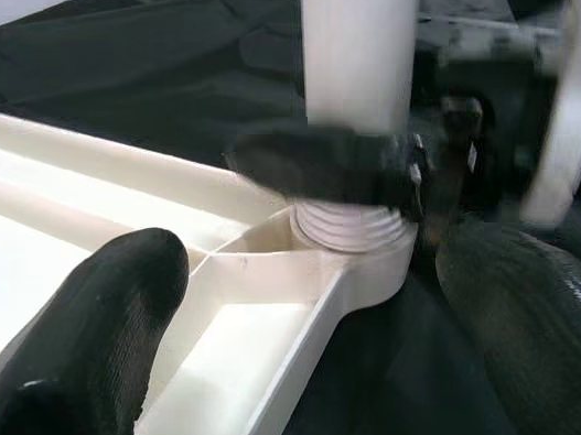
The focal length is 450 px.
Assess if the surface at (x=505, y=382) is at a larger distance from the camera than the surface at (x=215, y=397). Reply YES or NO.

NO

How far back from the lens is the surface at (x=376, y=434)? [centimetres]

16.9

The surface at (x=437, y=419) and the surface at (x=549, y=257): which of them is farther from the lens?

surface at (x=437, y=419)

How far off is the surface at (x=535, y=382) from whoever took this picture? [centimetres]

7.1

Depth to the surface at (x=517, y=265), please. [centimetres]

7.6

